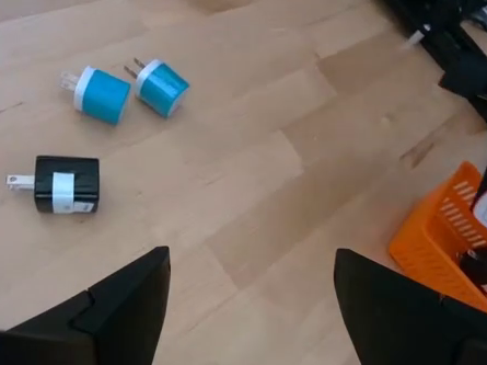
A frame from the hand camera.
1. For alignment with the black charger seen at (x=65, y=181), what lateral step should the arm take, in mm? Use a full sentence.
The TCP must translate sideways to align with the black charger seen at (x=65, y=181), by 107 millimeters to the left.
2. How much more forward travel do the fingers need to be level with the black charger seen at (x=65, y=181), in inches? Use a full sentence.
Measured along the approach axis, the fingertips are short of the black charger seen at (x=65, y=181) by 4.6 inches.
